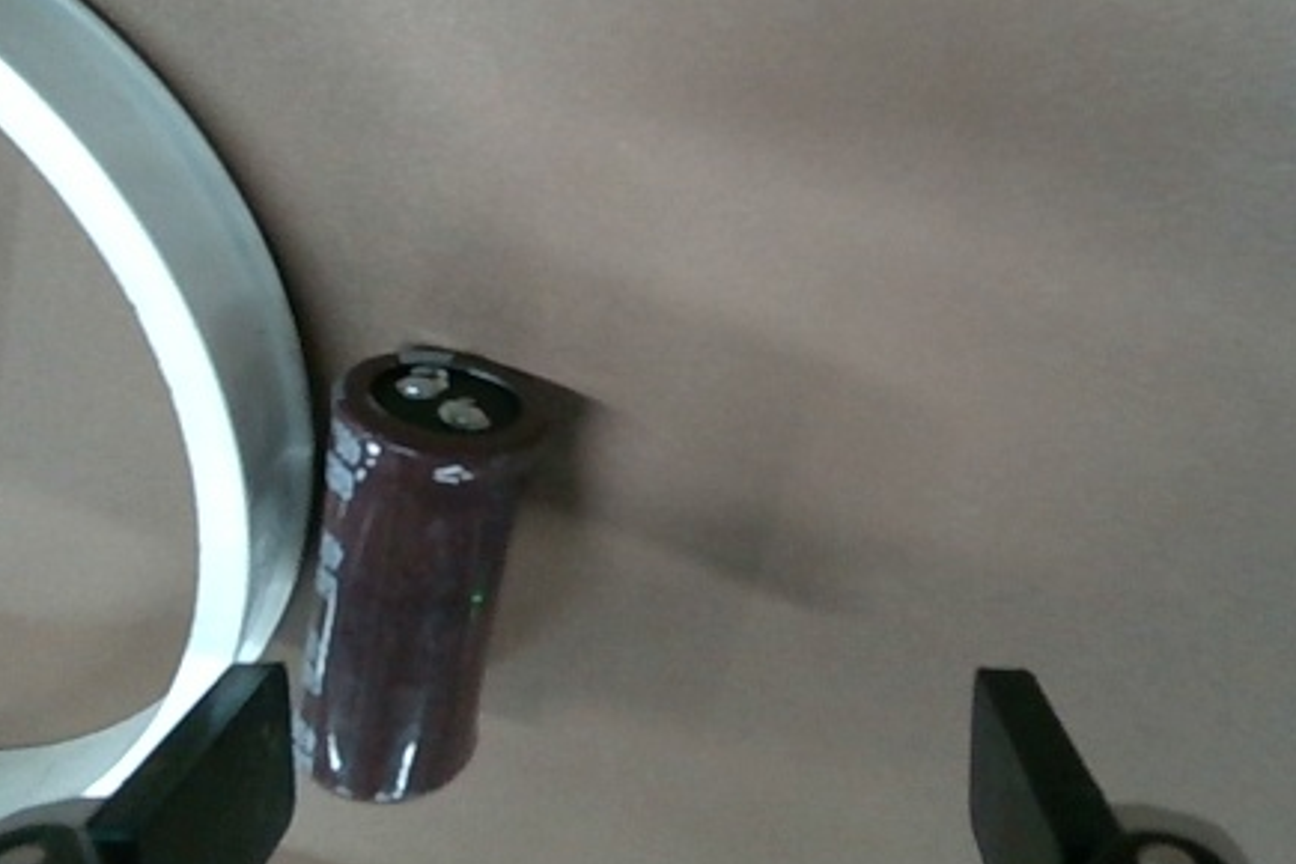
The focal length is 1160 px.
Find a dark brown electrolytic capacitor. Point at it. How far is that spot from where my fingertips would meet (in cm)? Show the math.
Where the fingertips would meet: pixel (631, 729), depth ≈ 16.4 cm
Dark brown electrolytic capacitor: pixel (433, 430), depth ≈ 15.5 cm
Ahead = object depth − fingertip depth = 15.5 − 16.4 = -0.9 cm
Right of the fingertips ≈ -2.6 cm
Down from the fingertips ≈ -4.4 cm
Distance = √(ahead² + right² + down²) = √((-0.9)² + (-2.6)² + (-4.4)²) = 5.2 cm
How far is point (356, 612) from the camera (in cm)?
15.9
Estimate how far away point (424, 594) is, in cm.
15.8
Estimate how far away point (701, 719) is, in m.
0.193
